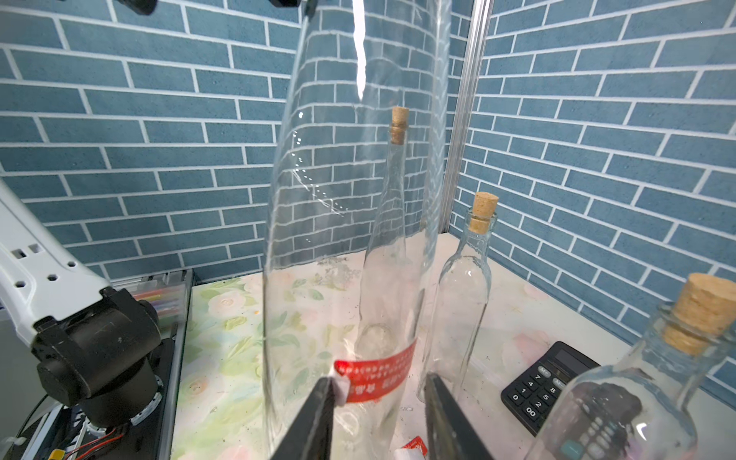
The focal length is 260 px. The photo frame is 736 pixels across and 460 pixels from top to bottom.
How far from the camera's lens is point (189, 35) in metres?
0.43

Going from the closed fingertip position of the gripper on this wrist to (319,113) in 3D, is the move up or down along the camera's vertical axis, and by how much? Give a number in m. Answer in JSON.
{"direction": "up", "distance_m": 0.105}

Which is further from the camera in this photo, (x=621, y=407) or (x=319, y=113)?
(x=621, y=407)

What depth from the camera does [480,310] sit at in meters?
0.28

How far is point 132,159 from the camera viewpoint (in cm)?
46.1

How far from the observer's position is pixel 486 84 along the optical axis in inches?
27.25

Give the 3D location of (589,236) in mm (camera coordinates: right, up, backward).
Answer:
(454, 5, -538)

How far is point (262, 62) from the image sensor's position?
492 mm

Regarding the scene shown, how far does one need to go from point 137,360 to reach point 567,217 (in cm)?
76.4

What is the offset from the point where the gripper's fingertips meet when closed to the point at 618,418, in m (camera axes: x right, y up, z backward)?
(0.152, -0.052, -0.063)

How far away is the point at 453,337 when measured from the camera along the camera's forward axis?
0.990 feet

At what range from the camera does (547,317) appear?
53.5 centimetres

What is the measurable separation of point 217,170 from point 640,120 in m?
0.79

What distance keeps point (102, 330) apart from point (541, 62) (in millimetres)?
840

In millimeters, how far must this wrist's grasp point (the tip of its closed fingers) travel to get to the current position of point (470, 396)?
355

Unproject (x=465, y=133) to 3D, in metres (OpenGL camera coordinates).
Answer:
(0.280, 0.293, -0.772)

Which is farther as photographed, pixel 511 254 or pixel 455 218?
pixel 455 218

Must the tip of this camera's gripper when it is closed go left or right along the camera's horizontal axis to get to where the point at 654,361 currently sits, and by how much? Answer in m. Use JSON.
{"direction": "right", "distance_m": 0.162}

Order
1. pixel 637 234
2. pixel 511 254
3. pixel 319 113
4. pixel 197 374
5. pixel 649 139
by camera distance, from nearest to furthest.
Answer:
pixel 319 113 < pixel 197 374 < pixel 649 139 < pixel 637 234 < pixel 511 254

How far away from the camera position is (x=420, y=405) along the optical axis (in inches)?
14.09

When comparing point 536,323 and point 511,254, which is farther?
point 511,254

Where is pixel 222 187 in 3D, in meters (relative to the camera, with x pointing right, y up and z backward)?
(-0.315, 0.100, -0.543)

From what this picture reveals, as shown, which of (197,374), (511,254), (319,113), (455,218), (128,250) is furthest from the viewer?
(455,218)

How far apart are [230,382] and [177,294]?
0.712ft

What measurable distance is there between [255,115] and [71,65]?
25.5cm

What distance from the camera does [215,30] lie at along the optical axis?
445 millimetres

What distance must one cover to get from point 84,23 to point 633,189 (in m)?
0.93
